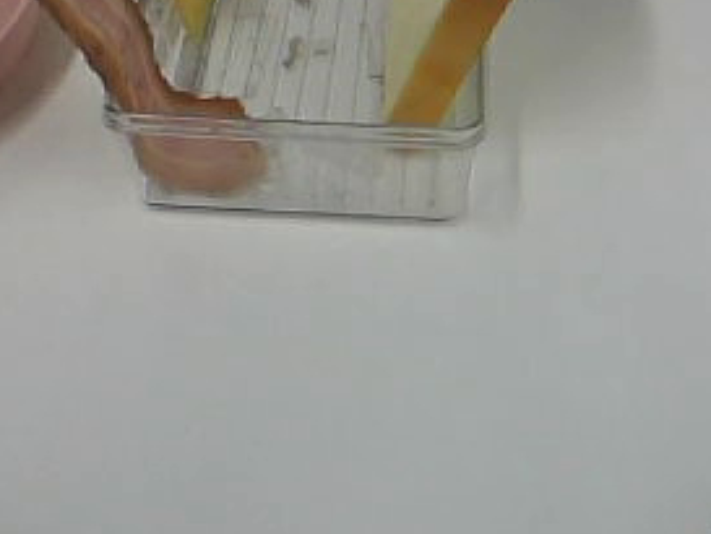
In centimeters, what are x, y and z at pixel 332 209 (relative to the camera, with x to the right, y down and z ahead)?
(-0.9, -2.1, 47.9)

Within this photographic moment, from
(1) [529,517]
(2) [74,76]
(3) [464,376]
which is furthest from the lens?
(2) [74,76]

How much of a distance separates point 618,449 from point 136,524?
0.153 m

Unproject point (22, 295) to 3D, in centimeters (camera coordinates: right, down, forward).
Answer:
(-11.7, 1.0, 45.9)

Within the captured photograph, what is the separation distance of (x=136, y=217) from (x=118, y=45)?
68 millimetres

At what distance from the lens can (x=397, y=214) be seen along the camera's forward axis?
1.566 feet

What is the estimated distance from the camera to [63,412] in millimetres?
426

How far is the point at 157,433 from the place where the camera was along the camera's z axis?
42.0cm

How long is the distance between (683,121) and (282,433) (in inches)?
8.26

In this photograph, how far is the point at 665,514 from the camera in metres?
0.399

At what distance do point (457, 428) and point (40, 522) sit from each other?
5.27 inches

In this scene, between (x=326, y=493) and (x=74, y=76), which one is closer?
(x=326, y=493)

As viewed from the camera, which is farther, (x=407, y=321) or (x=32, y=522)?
(x=407, y=321)

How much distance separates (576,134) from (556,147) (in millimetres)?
11

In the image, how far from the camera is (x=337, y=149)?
0.451 metres

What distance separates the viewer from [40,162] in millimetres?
502

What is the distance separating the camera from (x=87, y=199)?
1.605ft

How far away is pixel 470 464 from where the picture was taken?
41.1cm

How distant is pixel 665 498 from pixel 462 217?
0.132m

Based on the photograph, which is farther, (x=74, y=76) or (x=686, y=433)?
(x=74, y=76)

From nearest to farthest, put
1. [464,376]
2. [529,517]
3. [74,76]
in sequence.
[529,517] < [464,376] < [74,76]

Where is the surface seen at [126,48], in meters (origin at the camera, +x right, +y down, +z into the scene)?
(-0.079, -0.075, 0.451)

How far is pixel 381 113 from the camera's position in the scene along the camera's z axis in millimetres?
515
